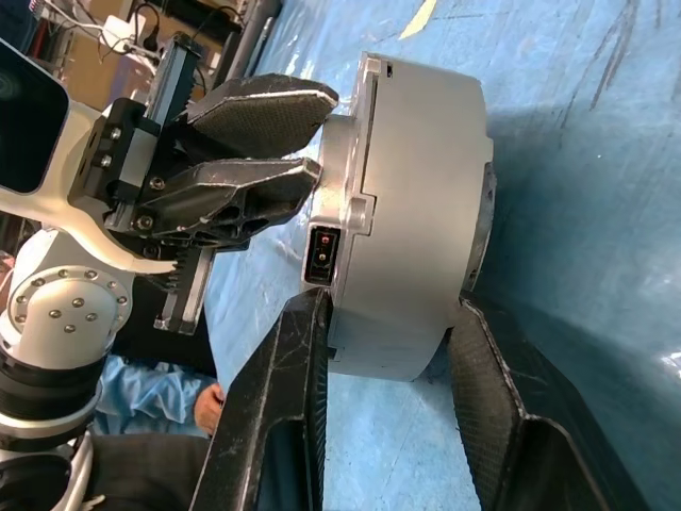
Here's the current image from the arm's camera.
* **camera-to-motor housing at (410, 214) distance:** 3.4 inches
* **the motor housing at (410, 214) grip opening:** 1.5 inches
